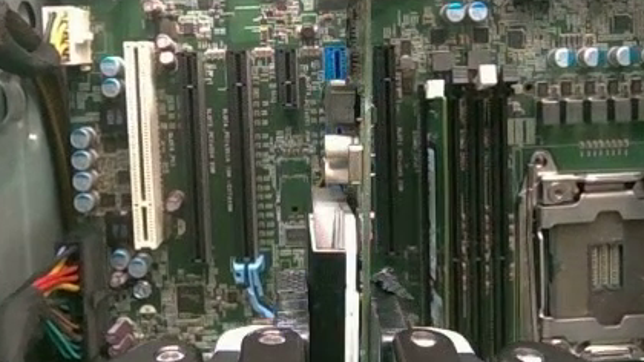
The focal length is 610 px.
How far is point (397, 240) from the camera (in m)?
0.260
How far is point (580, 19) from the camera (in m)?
0.258
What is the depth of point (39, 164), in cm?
24.6
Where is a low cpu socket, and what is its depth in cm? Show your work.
Location: (611, 253)
Edge pixels: (605, 173), (608, 360)
Size in the image = sqrt((608 - 605)^2 + (360 - 173)^2) = 187 px
Actual size: about 8.3 cm
Depth = focal length * actual size / size in the image = 610 * 8.3 / 187 = 27.1 cm
